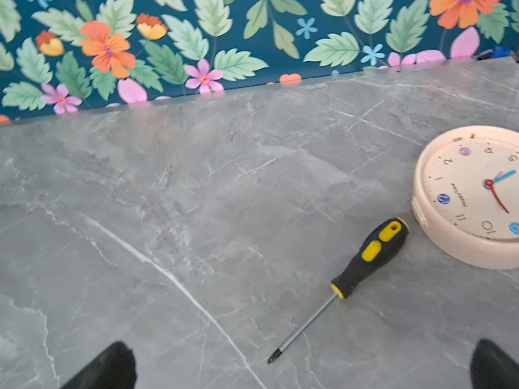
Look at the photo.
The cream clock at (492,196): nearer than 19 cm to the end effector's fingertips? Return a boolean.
false
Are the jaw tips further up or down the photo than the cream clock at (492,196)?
down
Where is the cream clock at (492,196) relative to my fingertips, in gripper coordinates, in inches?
right 6.6, down 2.6 and forward 7.2
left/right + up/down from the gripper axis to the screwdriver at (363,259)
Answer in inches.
right 2.3 and down 4.3
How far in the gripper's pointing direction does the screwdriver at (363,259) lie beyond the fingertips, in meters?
0.159
